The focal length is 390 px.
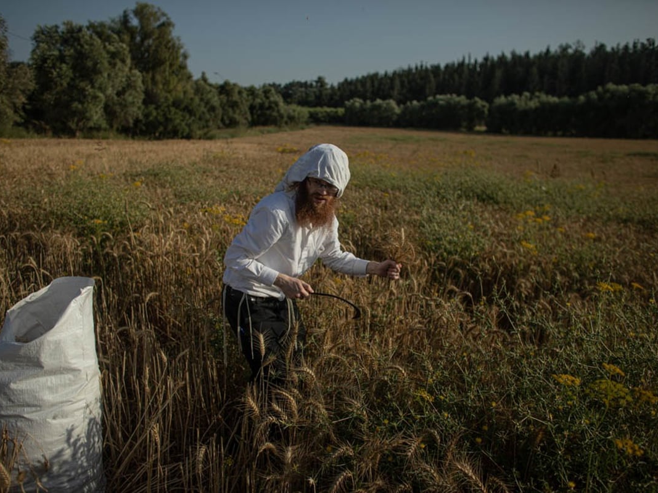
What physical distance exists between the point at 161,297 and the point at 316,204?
76.7 inches

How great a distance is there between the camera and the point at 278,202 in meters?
2.29

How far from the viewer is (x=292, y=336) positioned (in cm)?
210

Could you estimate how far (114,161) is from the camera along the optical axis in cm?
1190

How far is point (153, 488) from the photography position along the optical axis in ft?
6.53

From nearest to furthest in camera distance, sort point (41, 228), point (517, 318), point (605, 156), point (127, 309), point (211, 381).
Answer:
point (211, 381)
point (517, 318)
point (127, 309)
point (41, 228)
point (605, 156)

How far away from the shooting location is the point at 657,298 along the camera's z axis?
4166 mm

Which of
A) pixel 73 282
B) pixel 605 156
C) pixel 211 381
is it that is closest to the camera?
pixel 73 282

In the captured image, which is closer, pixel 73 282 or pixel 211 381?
pixel 73 282

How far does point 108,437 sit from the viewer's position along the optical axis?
2.06 m

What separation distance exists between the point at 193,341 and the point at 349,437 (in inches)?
50.8

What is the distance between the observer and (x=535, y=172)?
1775cm

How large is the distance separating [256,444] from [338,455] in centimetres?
49

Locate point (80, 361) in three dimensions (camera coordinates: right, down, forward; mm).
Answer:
(-1118, 517, 1726)

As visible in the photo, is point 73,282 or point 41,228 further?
point 41,228

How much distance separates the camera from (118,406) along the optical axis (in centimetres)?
218

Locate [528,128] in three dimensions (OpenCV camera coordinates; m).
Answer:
(30.58, -18.19, 61.73)

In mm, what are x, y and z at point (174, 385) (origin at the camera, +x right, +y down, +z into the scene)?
(-890, 801, 2234)

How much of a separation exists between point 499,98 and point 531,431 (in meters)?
75.4

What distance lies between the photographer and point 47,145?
15.3 metres

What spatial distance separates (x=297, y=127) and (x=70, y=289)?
69.6 meters

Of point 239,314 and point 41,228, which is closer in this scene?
point 239,314

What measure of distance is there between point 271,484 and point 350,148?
27980mm
